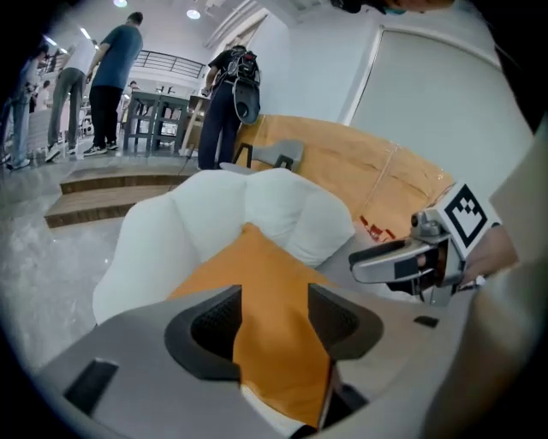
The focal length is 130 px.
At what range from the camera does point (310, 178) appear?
93.3cm

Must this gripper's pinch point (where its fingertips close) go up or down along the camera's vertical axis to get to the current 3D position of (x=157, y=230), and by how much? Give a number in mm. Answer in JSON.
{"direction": "up", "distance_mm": 25}

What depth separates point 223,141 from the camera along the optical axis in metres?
1.21

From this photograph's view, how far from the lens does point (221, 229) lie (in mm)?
384

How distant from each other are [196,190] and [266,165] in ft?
2.94

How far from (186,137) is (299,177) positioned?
1.59 meters

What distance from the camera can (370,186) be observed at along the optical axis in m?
0.67

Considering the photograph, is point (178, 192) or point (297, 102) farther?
point (297, 102)

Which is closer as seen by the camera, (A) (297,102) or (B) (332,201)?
(B) (332,201)

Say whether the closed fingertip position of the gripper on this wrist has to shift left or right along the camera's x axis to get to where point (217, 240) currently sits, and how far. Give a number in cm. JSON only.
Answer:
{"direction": "left", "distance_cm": 18.8}

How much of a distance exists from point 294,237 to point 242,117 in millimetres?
1277

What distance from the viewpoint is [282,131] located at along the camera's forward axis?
3.411 feet

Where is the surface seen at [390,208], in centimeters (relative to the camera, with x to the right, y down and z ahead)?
(68.0, -6.0, 60.8)

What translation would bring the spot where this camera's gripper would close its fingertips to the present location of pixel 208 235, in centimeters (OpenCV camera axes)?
(-20.9, -0.4, 25.2)

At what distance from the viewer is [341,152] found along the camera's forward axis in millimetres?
759

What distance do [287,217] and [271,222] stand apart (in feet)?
0.20

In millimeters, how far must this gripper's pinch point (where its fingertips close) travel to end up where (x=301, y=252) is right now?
349

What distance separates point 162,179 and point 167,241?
1.07 metres

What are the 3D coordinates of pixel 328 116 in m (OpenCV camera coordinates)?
(0.409, -0.790, 0.796)

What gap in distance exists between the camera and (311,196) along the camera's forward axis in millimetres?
470

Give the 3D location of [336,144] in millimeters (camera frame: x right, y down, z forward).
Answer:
(424, -512, 766)

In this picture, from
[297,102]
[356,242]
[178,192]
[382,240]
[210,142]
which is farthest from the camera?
[210,142]

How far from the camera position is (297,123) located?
933 millimetres

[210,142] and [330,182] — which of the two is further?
[210,142]

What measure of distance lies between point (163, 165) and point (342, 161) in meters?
1.65

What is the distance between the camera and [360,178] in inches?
27.91

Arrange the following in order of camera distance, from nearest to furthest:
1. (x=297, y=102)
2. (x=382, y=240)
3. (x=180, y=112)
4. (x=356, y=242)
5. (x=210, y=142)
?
(x=356, y=242) → (x=382, y=240) → (x=297, y=102) → (x=210, y=142) → (x=180, y=112)
